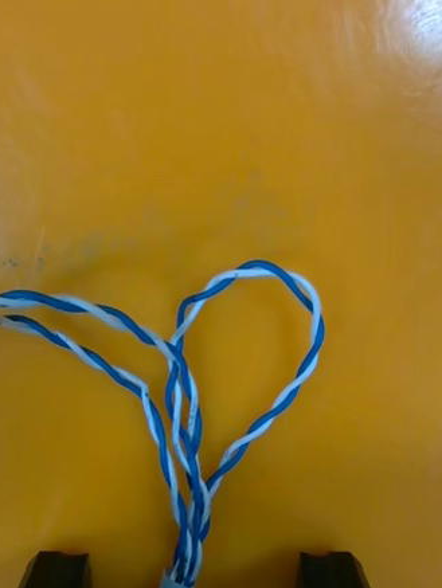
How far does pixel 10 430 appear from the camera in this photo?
0.304ft

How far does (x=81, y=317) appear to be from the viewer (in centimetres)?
8.8

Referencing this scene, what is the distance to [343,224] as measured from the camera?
0.286 feet

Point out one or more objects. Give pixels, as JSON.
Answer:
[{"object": "twisted blue-and-white cable", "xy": [200, 419]}]

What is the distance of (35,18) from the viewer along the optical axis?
0.261 feet

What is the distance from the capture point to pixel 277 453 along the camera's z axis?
0.311 feet

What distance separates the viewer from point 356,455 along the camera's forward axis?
0.096 metres

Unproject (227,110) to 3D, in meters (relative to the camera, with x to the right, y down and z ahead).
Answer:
(0.001, -0.028, 0.083)

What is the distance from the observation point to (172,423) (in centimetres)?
9.2

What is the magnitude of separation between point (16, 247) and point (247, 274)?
0.126 ft

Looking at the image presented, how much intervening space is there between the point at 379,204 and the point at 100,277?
4.7 cm

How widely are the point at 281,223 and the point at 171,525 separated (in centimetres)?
5.9

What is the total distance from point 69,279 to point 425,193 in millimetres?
60

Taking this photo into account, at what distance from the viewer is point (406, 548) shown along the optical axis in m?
0.100

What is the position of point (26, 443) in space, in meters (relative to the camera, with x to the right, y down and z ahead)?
(-0.035, 0.027, 0.093)
